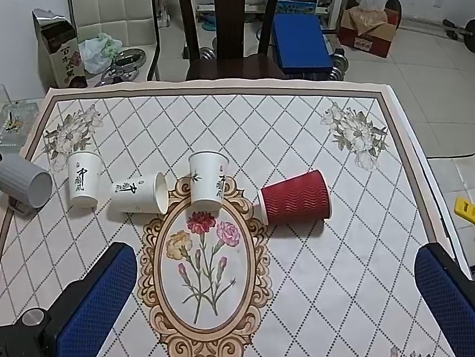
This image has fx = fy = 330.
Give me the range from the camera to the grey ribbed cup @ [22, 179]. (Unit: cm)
Somewhere near 48.2 cm.
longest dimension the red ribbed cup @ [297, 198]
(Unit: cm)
I'd put the red ribbed cup @ [297, 198] at 10.9 cm.
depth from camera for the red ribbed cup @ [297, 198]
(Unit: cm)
Approximately 52.8 cm.
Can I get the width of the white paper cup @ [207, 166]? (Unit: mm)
Probably around 56 mm.
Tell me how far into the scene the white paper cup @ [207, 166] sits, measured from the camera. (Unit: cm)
That's 55.7 cm.
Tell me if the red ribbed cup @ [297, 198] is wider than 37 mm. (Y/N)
Y
